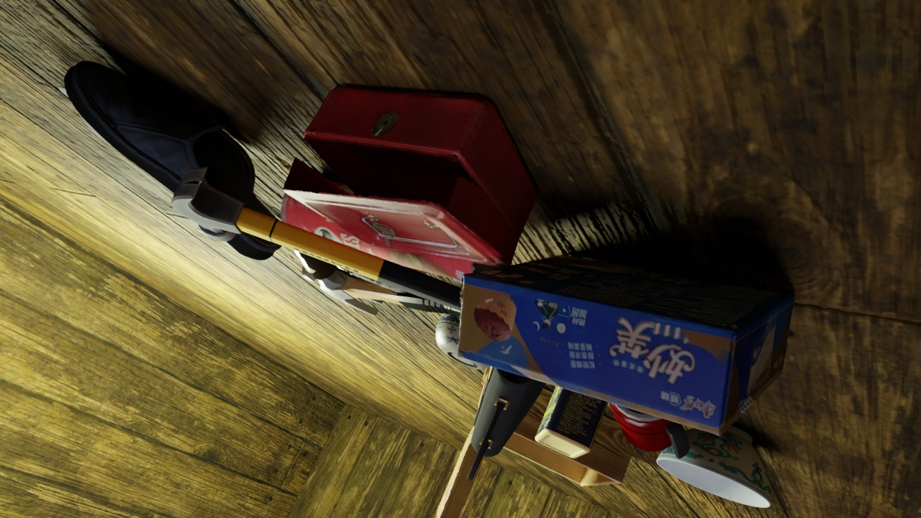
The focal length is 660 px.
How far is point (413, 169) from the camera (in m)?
0.47
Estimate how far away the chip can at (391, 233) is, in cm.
64.8
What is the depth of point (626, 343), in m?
0.47
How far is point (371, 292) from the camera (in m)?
0.92
